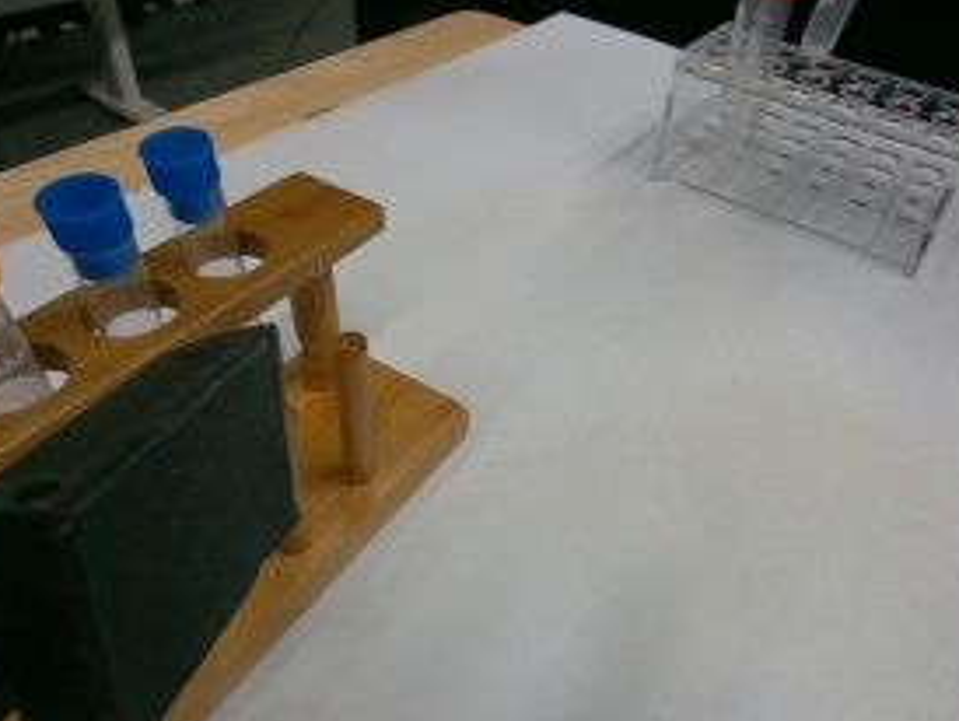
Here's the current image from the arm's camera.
Operator: Looking at this image, is the blue cap located at (176, 155) too wide for a gripper whose fingers open to 3 centimeters? Write 1 for yes and 0 for no.
Robot: 0
Operator: Which way, right or left, should the blue cap located at (176, 155) be shifted to be centred horizontally in the image?
Robot: right
Operator: Does the wooden tube rack located at (302, 222) have to shift right or left so it's in the horizontal middle of the photo?
Robot: right
